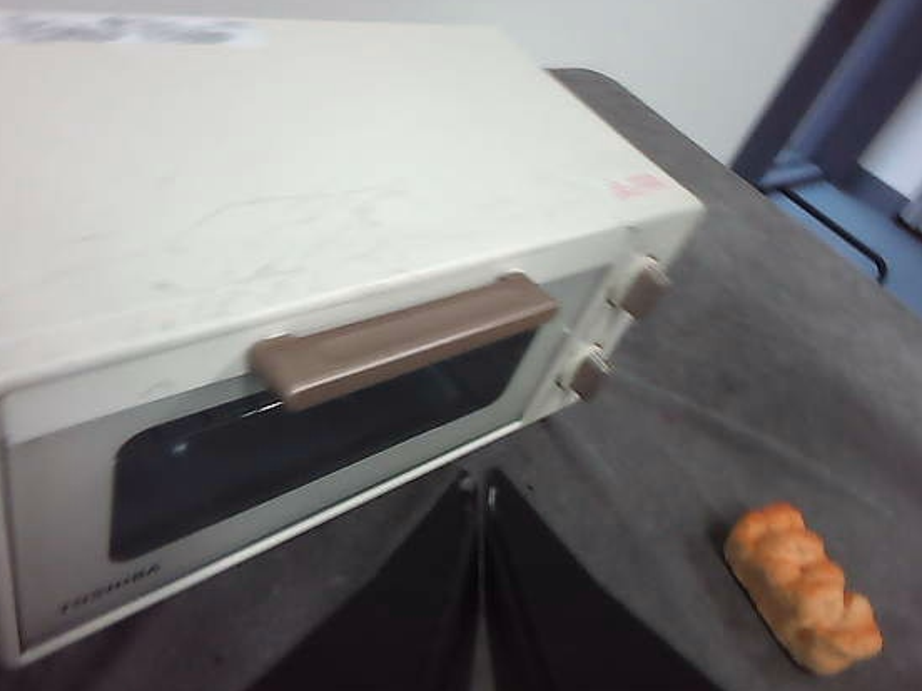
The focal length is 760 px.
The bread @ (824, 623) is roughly 5.6 cm across.
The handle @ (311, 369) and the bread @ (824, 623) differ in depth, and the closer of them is the handle.
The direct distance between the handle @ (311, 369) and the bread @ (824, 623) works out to 36.8 cm.
